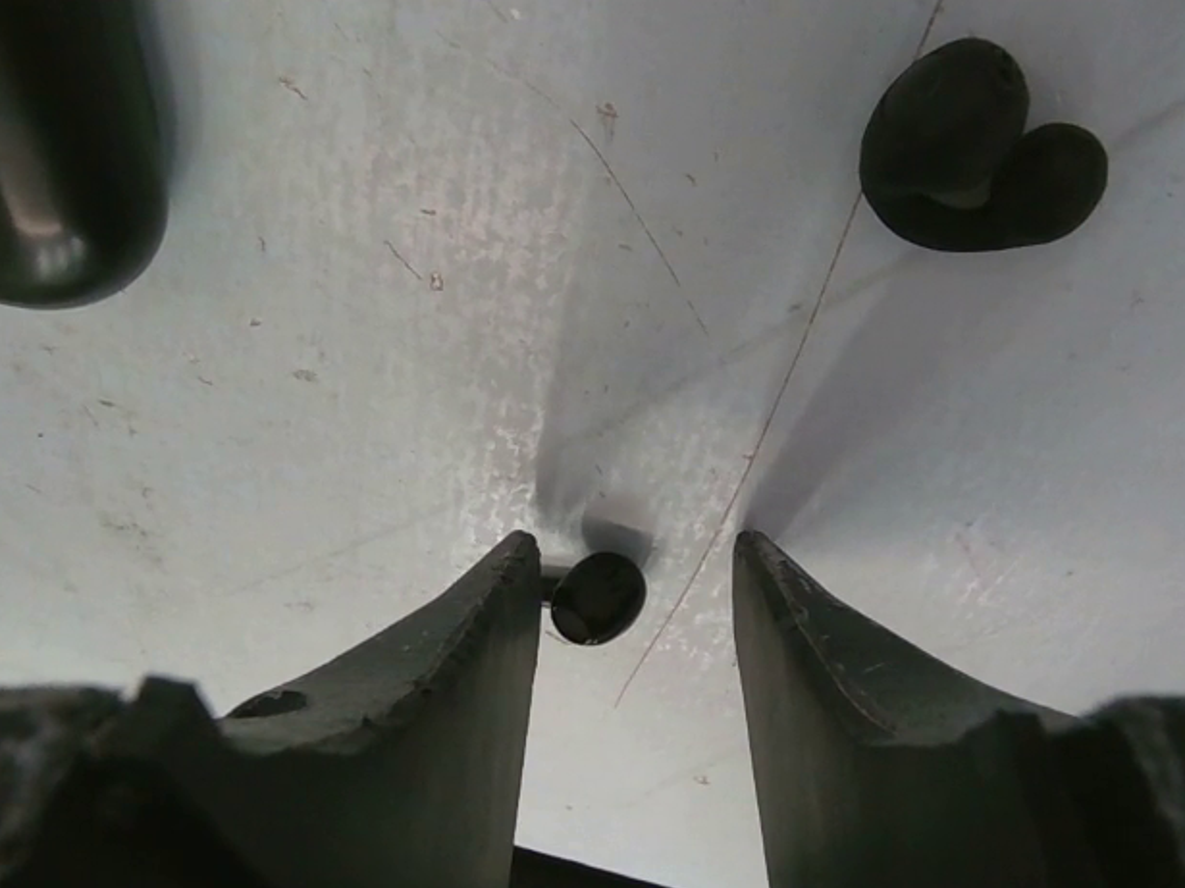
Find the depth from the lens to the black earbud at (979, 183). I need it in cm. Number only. 9.0
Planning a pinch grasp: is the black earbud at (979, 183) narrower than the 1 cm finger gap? No
